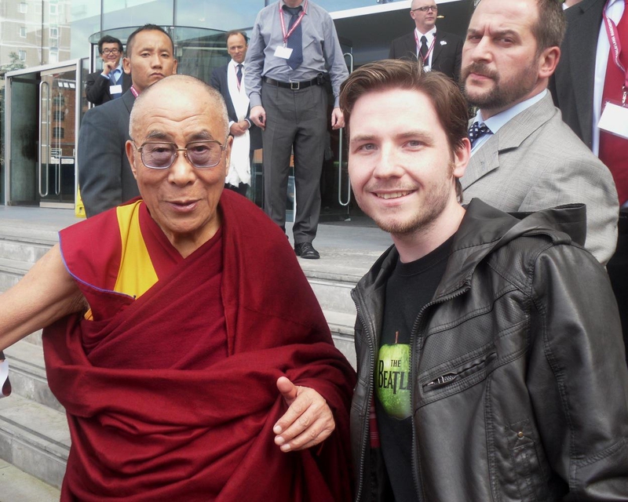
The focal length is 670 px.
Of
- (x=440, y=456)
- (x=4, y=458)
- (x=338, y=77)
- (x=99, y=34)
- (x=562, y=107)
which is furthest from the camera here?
(x=99, y=34)

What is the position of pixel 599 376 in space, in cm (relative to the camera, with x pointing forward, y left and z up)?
(123, -52, -23)

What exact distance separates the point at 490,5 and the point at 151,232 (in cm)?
118

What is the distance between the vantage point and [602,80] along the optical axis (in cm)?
234

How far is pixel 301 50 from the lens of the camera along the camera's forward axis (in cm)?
475

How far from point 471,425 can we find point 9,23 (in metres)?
12.9

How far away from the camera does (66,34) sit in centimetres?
1106

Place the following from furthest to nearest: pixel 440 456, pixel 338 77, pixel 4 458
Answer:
pixel 338 77 > pixel 4 458 > pixel 440 456

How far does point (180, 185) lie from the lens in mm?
1843

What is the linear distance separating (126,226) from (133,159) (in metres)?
0.20

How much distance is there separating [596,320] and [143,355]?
1.11m

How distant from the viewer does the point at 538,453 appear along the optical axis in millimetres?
1308

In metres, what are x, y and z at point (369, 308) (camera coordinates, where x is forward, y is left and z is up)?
(1.67, -0.14, -0.14)

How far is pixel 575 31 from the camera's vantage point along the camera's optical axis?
7.90 feet

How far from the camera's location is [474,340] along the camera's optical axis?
4.49 feet

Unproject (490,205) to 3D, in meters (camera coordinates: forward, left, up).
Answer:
(1.75, -0.46, 0.12)

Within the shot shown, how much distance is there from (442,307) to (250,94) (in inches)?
147

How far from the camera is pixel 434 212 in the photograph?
158 centimetres

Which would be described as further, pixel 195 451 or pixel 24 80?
pixel 24 80

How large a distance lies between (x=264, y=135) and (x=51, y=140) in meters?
8.16

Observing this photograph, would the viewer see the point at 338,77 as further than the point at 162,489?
Yes

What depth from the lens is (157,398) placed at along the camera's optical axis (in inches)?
67.2

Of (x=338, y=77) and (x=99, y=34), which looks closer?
(x=338, y=77)
